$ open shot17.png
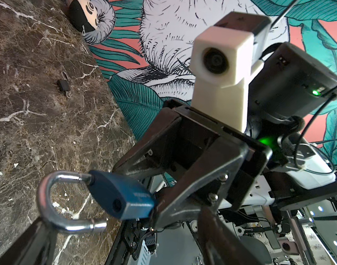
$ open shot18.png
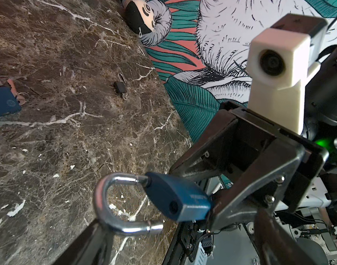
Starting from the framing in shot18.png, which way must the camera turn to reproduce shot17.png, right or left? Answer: right
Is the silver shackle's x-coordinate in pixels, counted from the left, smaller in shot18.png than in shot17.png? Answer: no
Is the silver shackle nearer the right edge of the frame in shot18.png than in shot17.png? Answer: yes
